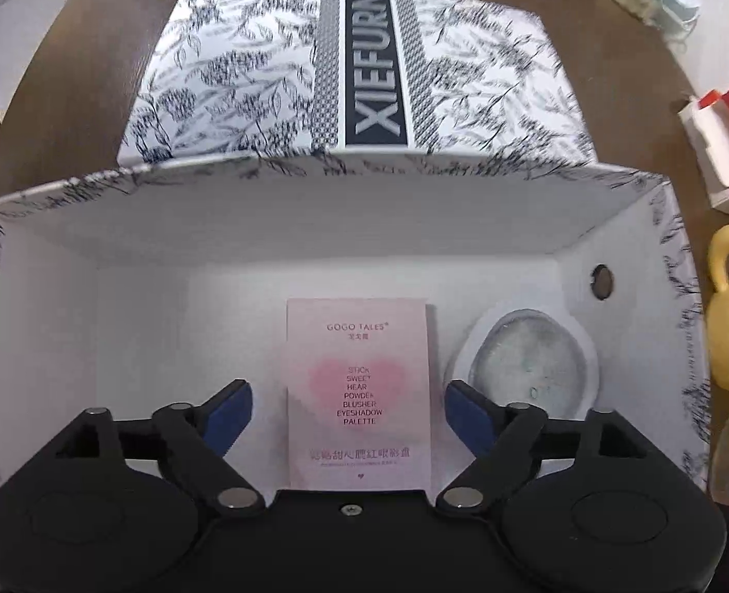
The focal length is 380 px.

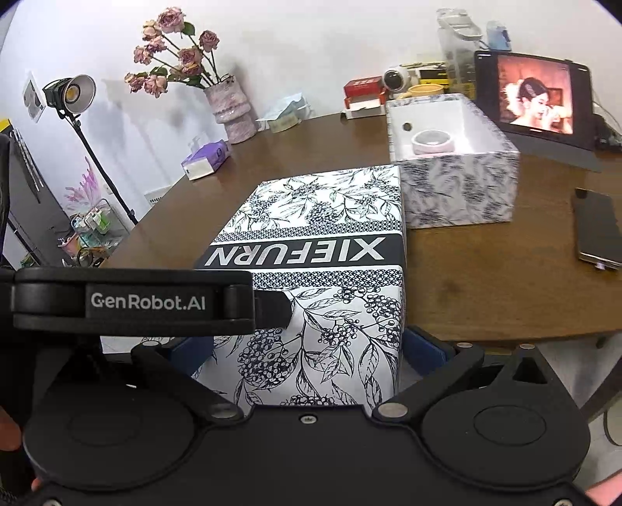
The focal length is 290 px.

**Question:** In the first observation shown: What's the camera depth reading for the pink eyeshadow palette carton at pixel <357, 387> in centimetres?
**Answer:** 17.2

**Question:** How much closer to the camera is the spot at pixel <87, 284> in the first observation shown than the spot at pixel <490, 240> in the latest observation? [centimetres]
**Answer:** 13.4

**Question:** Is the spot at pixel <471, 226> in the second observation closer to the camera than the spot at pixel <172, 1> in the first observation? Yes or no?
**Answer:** No

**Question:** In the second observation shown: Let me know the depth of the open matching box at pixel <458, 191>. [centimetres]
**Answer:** 29.0

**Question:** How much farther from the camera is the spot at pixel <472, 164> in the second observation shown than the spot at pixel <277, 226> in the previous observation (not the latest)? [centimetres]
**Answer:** 11.6

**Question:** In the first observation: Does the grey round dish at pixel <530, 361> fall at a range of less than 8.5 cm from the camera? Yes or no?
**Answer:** No

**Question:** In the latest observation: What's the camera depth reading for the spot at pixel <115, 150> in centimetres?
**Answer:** 127.7

